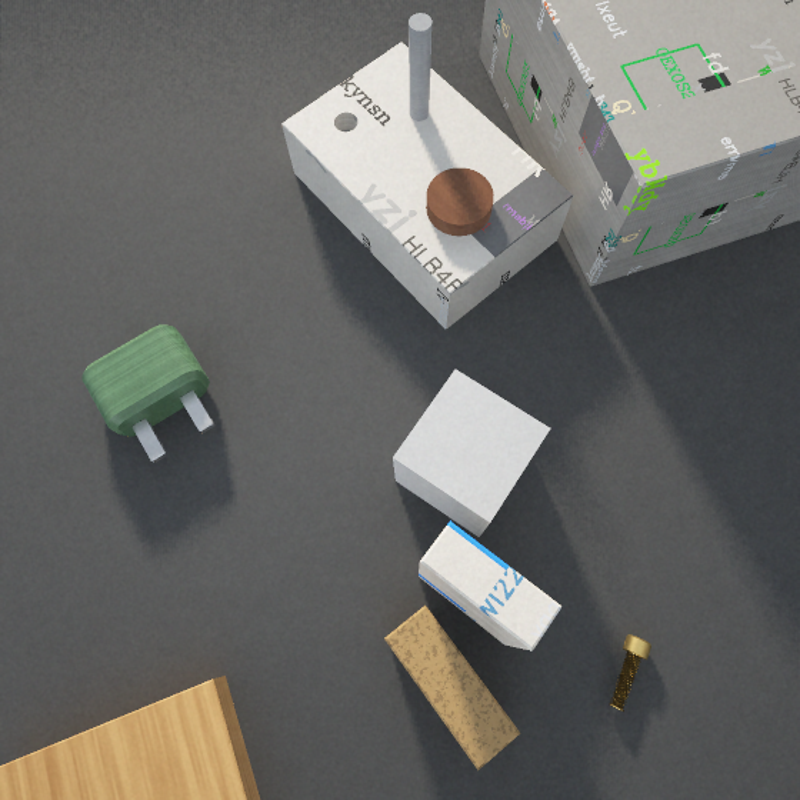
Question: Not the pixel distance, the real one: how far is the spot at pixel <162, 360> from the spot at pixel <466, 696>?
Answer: About 6.8 inches.

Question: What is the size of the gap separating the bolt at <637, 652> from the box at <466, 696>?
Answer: About 1.5 inches.

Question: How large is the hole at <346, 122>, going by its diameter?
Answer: About 0.4 inches.

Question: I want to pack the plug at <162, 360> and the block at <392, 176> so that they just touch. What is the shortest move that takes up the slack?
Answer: About 3.6 inches.

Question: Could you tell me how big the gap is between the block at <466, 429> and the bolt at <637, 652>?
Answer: About 2.6 inches.

